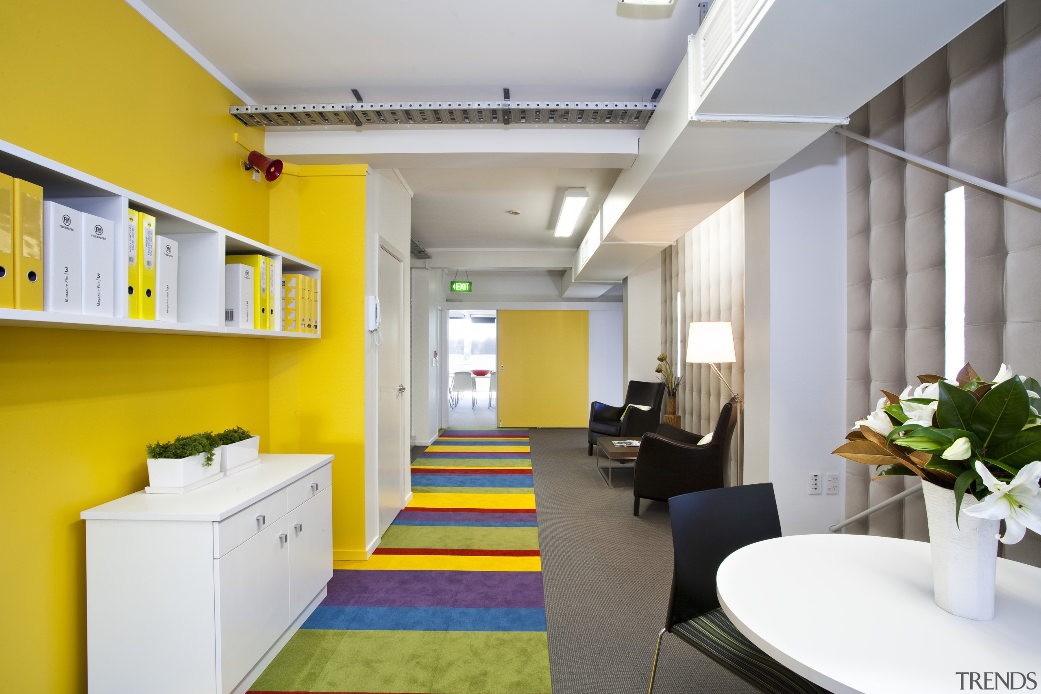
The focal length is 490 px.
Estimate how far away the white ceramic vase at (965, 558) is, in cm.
107.8
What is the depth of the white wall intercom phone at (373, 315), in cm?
322.7
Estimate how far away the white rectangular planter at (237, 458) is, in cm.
229.9
